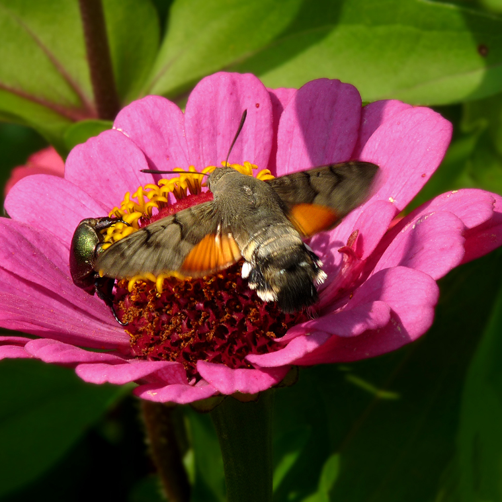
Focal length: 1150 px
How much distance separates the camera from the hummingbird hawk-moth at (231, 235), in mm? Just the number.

160

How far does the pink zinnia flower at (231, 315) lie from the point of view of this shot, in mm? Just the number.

167

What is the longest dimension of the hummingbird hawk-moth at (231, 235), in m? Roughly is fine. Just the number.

0.04

